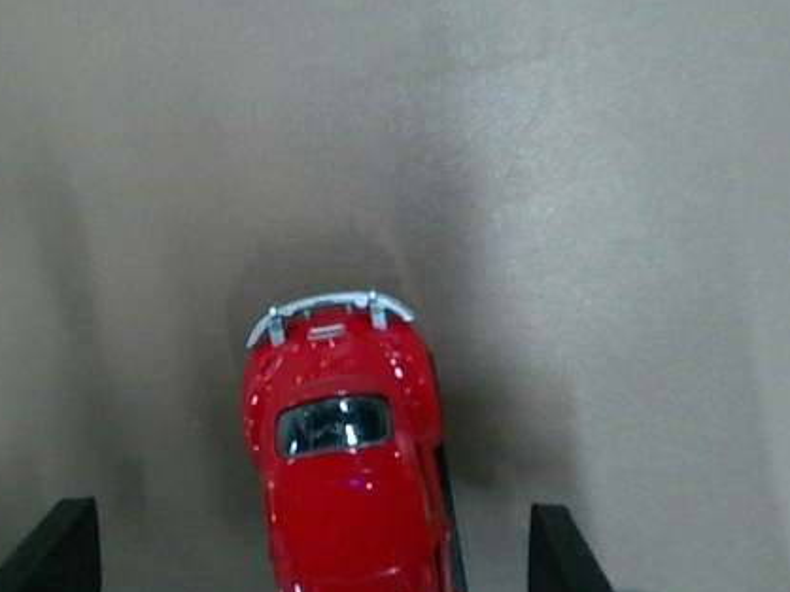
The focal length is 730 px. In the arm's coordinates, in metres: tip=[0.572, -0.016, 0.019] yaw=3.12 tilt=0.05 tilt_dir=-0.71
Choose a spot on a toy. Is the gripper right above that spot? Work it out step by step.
Toy: at (356, 526)
Where the gripper would land: (321, 522)
Error right in the image ≈ 0.009 m
Error up in the image ≈ 0.010 m
Image right, in the arm's axes = (cos(yaw), sin(yaw)) = (cos(3.12), sin(3.12)) = (-1.000, 0.022)
Image up, in the arm's axes = (-sin(yaw), cos(yaw)) = (-0.022, -1.000)
Move = error right × image right + error up × image up = 0.009 × (-1.000, 0.022) + 0.010 × (-0.022, -1.000) = (-0.009, -0.010) m
New position = tip + move = (0.572, -0.016) + (-0.009, -0.010) = (0.563, -0.026) m
Distance to move = √((-0.009)² + (-0.010)²) = 0.013 m
Lined up (within 0.02 m)? 0.013 < 0.02, so yes
